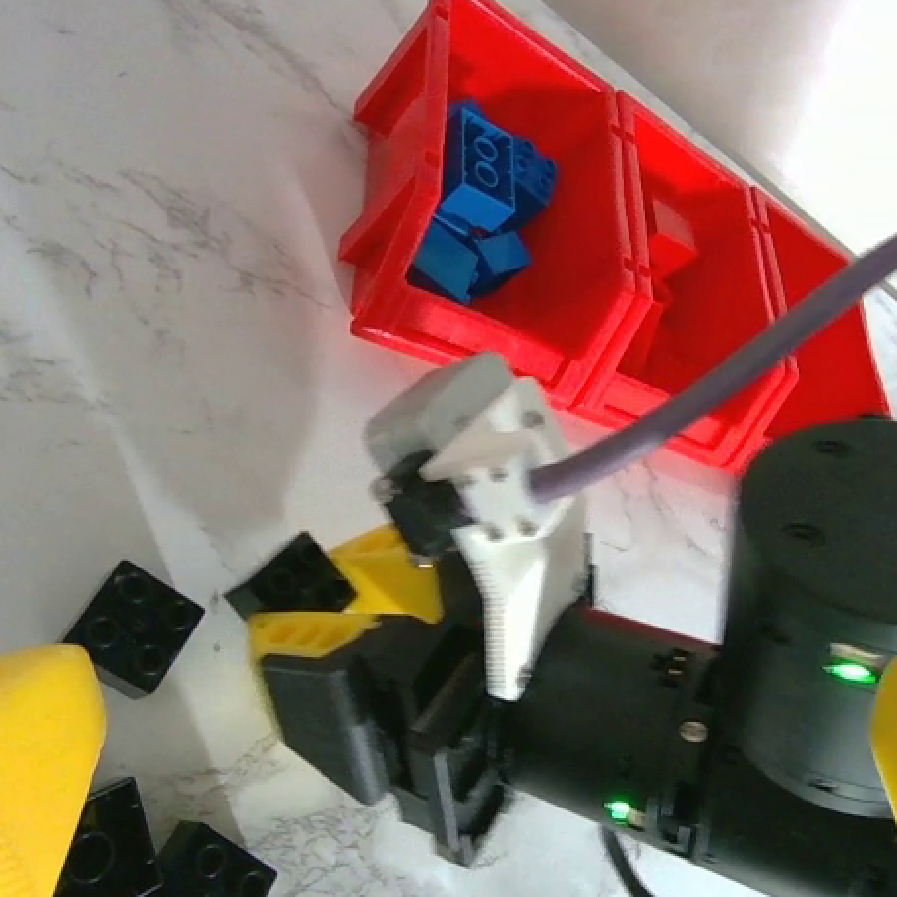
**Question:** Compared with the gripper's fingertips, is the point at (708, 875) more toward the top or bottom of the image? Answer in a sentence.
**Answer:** The point at (708, 875) is closer to the bottom edge than the gripper's fingertips.

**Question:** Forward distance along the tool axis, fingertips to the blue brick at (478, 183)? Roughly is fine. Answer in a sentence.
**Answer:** The along-axis distance from the fingertips to the blue brick at (478, 183) works out to 31 cm.

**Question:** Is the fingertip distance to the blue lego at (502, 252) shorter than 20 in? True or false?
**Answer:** True

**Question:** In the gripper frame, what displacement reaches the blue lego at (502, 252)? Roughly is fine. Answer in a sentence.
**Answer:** The TCP reaches the blue lego at (502, 252) after a tool-frame translation of 1 cm right, 3 cm down and 32 cm forward.

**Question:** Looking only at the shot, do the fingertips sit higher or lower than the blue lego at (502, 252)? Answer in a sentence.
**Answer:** In the shot, the fingertips appear lower than the blue lego at (502, 252).

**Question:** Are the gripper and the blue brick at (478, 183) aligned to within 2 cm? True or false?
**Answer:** True

